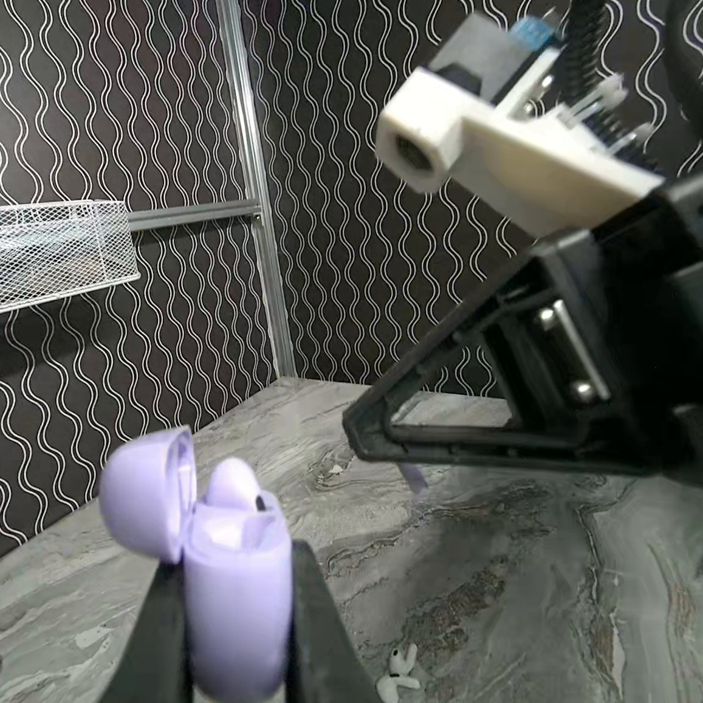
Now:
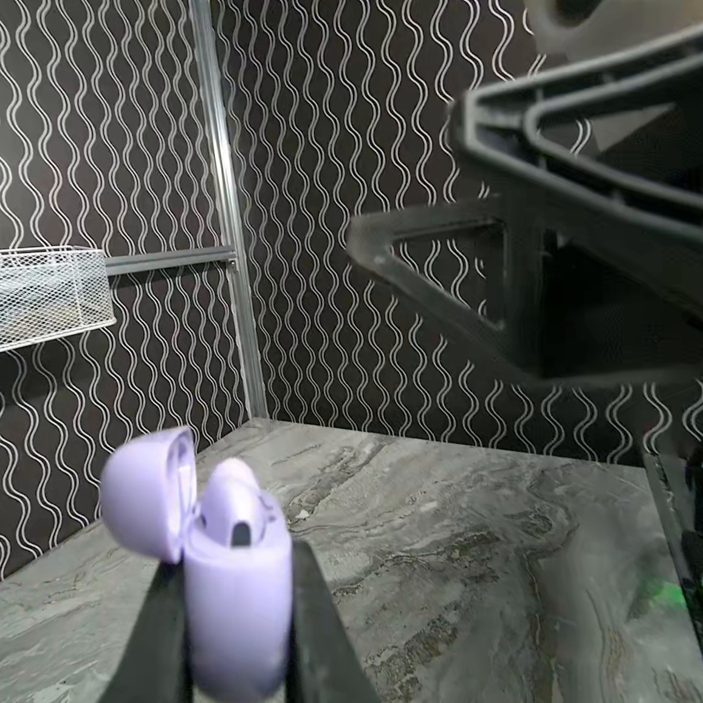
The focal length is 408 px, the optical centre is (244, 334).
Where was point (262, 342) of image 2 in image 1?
[289, 300]
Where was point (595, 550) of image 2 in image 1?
[658, 504]
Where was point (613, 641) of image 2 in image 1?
[681, 596]
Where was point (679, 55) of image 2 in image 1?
moved
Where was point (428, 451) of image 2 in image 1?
[467, 406]
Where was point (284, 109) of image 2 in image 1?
[310, 45]
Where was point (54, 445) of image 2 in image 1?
[85, 403]
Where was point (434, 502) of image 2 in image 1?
hidden
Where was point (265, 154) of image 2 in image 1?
[290, 96]
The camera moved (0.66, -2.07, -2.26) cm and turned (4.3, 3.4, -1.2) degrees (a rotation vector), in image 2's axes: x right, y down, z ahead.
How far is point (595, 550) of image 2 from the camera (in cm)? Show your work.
In image 1: (658, 504)
Lens distortion: small, but non-square pixels can throw off triangulation
Estimated depth ≈ 46.0 cm
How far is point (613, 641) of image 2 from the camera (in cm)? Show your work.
In image 1: (681, 596)
Lens distortion: small, but non-square pixels can throw off triangulation
Estimated depth ≈ 36.1 cm
